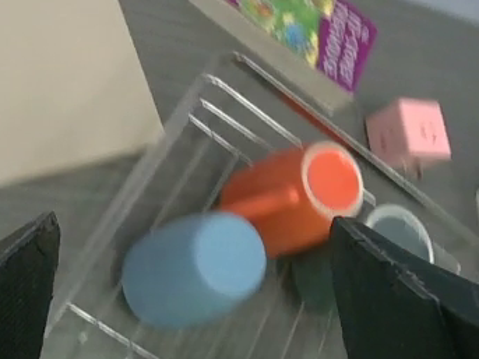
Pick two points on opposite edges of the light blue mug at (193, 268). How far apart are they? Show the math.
Physical span: about 6.9 cm
Opposite edges: (177, 219), (210, 319)
Span in pixels = sqrt((210 - 177)^2 + (319 - 219)^2) = 105 px
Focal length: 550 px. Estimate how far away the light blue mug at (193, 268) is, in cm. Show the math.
Distance from the camera = focal length * physical span / span in pixels = 550 * 6.9 / 105 = 36.1 cm
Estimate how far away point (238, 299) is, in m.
0.34
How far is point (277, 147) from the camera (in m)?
0.55
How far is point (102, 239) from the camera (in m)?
0.45
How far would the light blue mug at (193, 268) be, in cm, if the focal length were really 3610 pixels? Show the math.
Distance from the camera = focal length * physical span / span in pixels = 3610 * 6.9 / 105 = 237.2 cm
